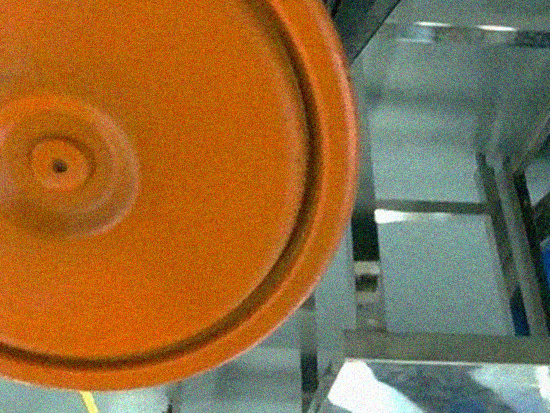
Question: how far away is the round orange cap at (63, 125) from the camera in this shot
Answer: 0.065 m.

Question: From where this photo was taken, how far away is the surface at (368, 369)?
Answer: 0.840 m.

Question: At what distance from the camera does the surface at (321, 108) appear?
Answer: 0.066 m.

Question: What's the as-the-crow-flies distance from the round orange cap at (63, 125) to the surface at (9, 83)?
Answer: 0.007 m.

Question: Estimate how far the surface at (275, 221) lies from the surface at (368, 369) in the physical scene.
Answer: 0.809 m.

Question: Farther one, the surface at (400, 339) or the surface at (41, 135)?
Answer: The surface at (400, 339).

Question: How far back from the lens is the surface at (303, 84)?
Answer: 0.066 m.

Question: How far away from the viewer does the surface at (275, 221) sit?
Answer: 0.065 m.

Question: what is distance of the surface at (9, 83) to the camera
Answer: 0.065 m.

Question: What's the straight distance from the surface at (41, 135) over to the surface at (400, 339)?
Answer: 0.791 m.

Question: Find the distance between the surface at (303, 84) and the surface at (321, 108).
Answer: 0.003 m.

